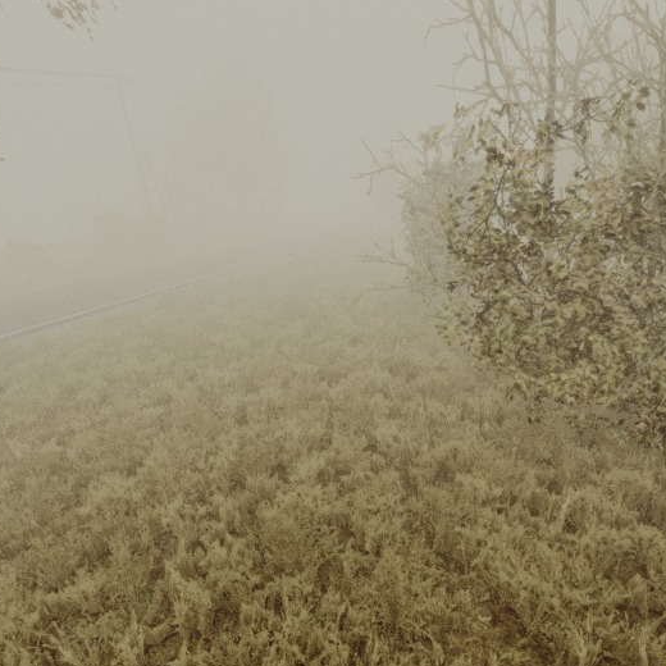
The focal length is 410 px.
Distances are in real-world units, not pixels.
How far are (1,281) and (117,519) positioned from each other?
86.2 feet

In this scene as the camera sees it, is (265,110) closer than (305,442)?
No

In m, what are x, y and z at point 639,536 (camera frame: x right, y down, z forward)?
(2.87, 1.91, 3.82)

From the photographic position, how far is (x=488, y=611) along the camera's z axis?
3533mm

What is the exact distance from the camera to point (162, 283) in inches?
720

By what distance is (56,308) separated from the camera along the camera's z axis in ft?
49.2

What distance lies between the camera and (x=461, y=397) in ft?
21.3

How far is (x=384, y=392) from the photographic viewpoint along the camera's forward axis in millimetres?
7288

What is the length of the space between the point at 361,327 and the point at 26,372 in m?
7.67

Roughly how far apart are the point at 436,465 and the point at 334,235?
2950cm

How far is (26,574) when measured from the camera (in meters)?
3.86

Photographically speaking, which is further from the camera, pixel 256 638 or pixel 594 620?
pixel 256 638

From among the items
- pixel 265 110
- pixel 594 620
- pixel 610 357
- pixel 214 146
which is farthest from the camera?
pixel 265 110

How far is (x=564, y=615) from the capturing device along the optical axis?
3147 mm

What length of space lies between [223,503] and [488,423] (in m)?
4.01

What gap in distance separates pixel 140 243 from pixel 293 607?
3141 centimetres

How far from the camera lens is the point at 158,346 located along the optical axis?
31.0ft

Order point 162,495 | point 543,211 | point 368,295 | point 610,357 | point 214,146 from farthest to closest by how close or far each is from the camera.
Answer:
point 214,146 → point 368,295 → point 162,495 → point 610,357 → point 543,211

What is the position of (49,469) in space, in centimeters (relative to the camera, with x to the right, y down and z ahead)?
(-379, 182, 536)

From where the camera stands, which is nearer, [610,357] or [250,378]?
[610,357]

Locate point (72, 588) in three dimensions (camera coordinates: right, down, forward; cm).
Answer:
(-234, 230, 358)

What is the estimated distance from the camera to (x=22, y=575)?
151 inches

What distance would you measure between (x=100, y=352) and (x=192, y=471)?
6341 mm
